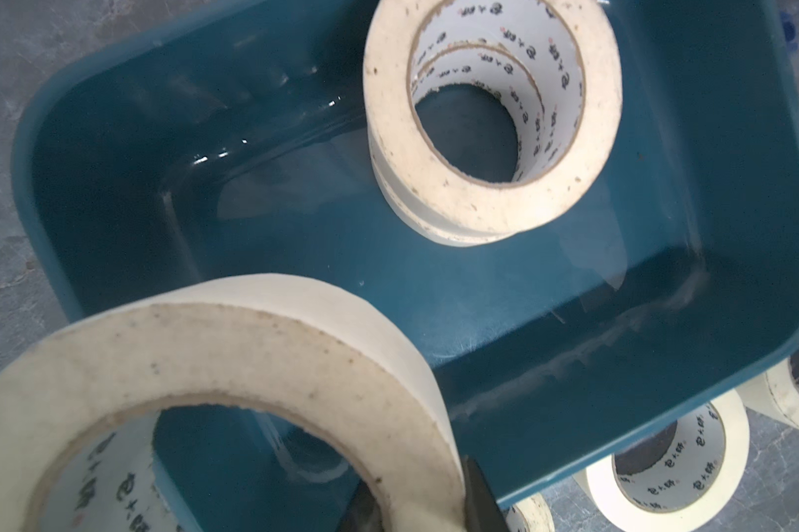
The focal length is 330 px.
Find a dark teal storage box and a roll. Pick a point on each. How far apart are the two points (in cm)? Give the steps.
Dark teal storage box: pixel (569, 362), depth ≈ 22.8 cm
Roll: pixel (533, 48), depth ≈ 16.8 cm
Offset across the image ≈ 16.8 cm
Depth offset = 22.8 - 16.8 = 6.0 cm
Straight-line distance = √(offset across the image² + depth offset²) = √(16.8² + 6.0²) = 17.8 cm
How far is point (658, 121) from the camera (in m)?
0.226
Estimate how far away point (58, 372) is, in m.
0.064
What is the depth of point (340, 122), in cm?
20.7
